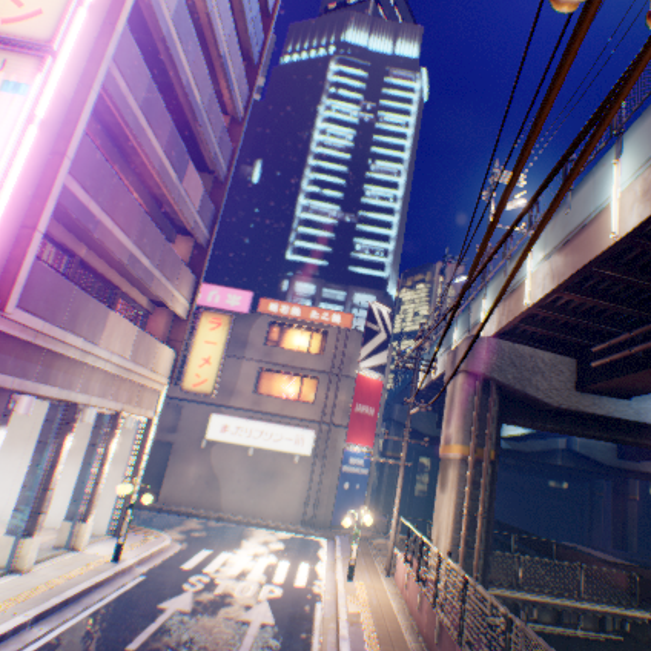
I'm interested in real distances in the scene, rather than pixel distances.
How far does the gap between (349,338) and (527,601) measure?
17.0 metres

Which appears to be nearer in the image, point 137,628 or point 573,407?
point 137,628

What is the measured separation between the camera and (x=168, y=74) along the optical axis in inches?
661

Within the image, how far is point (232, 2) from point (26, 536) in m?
20.6

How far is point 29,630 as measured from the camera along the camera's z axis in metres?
10.4

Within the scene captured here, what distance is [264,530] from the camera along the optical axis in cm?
2583

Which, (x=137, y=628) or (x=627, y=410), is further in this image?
(x=627, y=410)

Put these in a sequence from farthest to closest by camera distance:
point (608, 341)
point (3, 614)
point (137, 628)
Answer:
1. point (608, 341)
2. point (137, 628)
3. point (3, 614)

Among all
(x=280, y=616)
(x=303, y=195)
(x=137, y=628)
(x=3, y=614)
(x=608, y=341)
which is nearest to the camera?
(x=3, y=614)

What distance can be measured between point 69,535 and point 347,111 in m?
64.0

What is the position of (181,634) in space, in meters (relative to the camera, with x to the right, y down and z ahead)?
(-3.02, 6.67, 11.15)

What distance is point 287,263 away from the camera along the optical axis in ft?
204

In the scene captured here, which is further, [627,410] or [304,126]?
[304,126]

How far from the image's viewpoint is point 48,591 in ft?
39.7

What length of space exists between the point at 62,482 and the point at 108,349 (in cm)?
754

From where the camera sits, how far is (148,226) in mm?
15755

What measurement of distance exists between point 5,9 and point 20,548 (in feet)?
39.2

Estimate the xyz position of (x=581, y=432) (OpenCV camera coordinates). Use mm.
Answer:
(10321, 4293, 18800)

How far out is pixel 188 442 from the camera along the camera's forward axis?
2955 cm

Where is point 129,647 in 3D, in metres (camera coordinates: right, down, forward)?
(-3.75, 6.29, 10.23)

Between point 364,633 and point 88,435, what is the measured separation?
12860 millimetres

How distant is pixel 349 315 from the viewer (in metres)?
31.1

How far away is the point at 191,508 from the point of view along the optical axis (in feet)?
91.6
